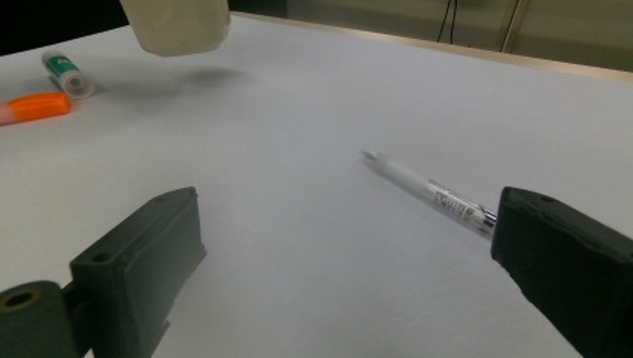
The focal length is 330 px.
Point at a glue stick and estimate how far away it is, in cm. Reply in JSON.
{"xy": [66, 72], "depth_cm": 31.1}
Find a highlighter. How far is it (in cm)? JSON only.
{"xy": [33, 109], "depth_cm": 28.4}
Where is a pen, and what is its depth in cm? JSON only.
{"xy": [429, 188], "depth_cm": 19.4}
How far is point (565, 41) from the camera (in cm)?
118.7
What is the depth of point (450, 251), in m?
0.167
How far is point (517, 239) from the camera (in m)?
0.081
